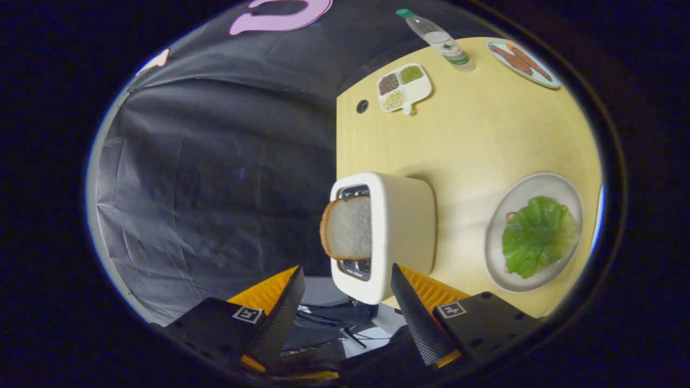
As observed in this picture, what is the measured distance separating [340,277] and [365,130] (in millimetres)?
432

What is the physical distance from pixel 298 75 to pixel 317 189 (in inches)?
21.75

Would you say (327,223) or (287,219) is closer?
(327,223)

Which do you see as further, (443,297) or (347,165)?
(347,165)

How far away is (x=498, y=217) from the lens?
7.81 inches

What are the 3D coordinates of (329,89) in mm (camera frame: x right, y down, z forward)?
(-81, -525, 587)

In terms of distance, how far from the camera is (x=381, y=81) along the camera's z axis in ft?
1.281

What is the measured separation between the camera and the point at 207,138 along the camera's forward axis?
1.519 feet

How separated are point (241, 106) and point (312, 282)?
2.914 ft

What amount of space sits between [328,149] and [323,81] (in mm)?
340

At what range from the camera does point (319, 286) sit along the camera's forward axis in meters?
0.696

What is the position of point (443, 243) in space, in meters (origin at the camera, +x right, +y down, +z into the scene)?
(0.178, 0.093, 0.293)

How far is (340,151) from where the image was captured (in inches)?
21.77

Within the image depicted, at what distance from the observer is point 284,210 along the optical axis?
68.3 cm

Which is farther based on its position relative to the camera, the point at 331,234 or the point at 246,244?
the point at 246,244

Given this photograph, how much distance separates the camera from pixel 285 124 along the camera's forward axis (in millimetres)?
604

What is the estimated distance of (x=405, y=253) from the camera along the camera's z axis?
227mm
